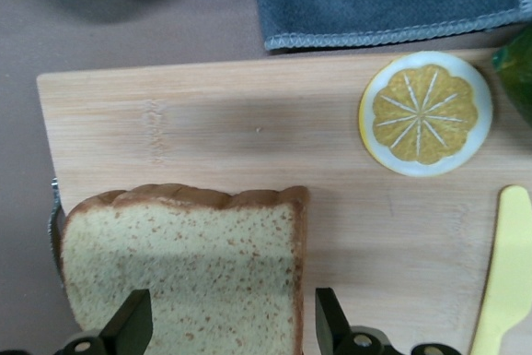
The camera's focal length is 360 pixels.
> Quick one: depth of the yellow knife @ x=507, y=302? Reply in plain English.
About 0.182 metres.
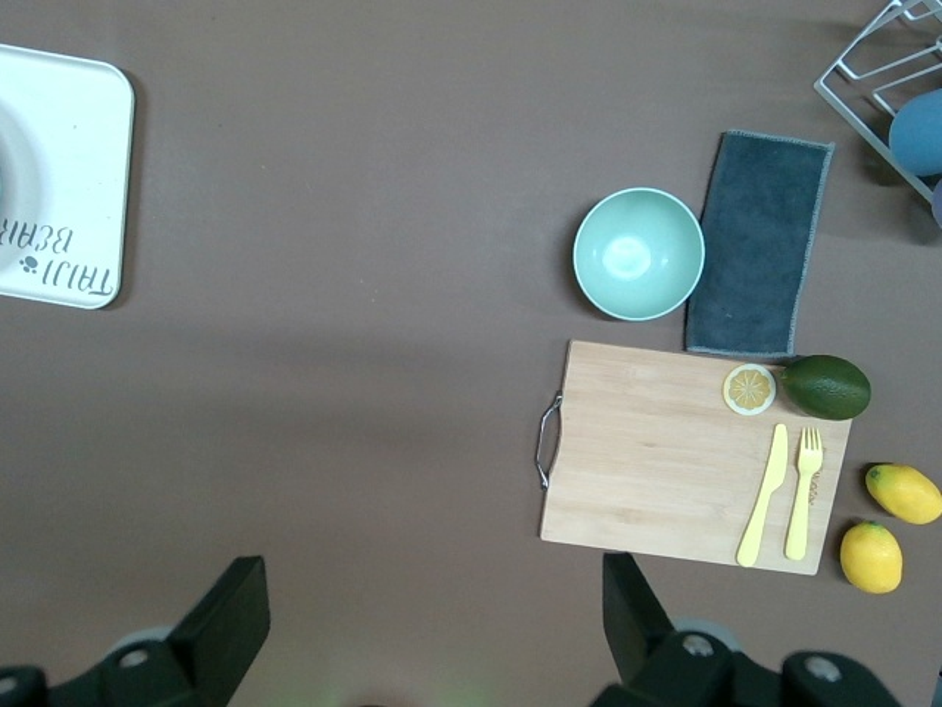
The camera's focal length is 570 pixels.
> Quick one: depth of the plate @ x=66, y=106? Reply in plain English.
About 0.612 metres.
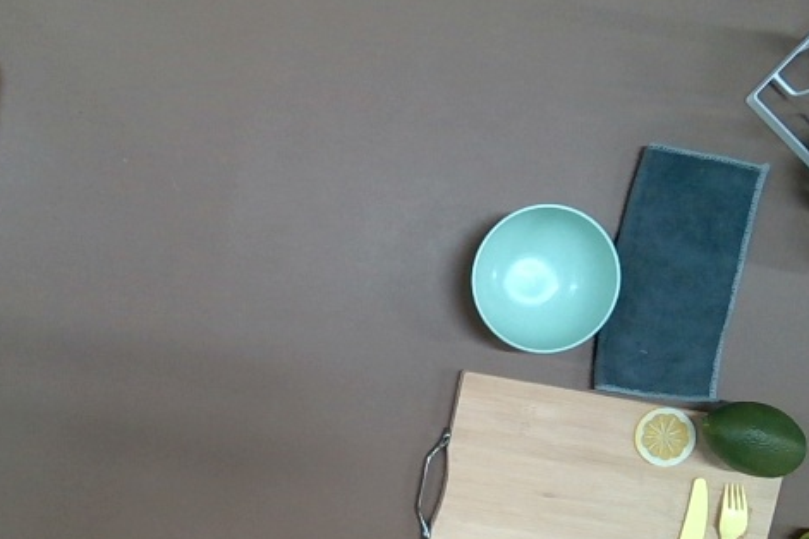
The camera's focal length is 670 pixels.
> Quick one: depth of the wooden cutting board @ x=552, y=503? Reply in plain English.
About 0.652 metres.
